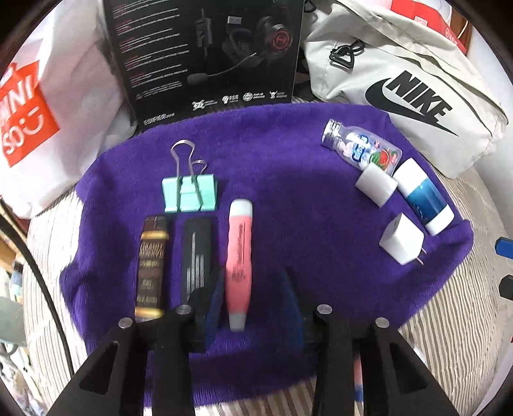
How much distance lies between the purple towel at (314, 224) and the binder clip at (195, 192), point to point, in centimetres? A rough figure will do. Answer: 9 cm
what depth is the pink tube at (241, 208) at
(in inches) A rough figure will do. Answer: 5 in
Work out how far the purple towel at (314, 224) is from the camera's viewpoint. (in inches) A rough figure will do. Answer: 6 in
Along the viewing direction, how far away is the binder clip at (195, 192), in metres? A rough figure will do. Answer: 0.14 m
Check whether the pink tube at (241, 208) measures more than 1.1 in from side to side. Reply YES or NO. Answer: NO
